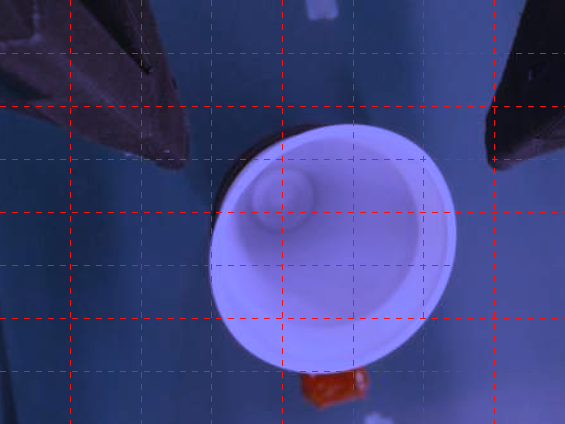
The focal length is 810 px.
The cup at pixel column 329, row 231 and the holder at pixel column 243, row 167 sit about 66 mm from each other.
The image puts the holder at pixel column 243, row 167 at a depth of 248 mm.
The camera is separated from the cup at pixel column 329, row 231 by 303 mm.
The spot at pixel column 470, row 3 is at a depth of 315 mm.
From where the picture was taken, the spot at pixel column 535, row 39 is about 105 mm away.
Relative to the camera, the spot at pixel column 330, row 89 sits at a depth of 320 mm.
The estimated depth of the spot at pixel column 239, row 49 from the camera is 318 mm.
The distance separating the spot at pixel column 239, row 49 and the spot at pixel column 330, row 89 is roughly 40 mm.
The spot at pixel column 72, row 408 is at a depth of 339 mm.
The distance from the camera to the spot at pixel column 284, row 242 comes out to 308 mm.
